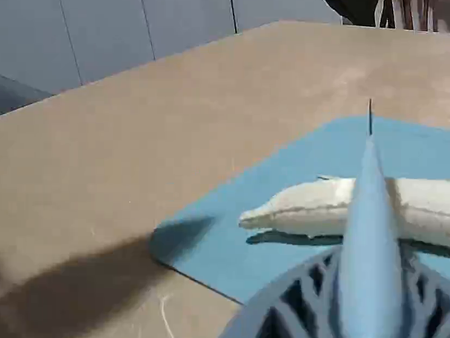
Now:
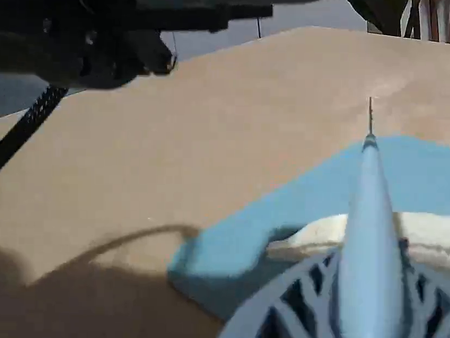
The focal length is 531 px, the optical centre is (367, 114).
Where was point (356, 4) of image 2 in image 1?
out of view
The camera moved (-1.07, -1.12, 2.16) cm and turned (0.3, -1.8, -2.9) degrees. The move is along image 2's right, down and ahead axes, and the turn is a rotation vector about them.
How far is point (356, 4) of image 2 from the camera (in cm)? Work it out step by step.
Same point in image 1: out of view, so can't triangulate
Estimated depth ≈ 152.6 cm
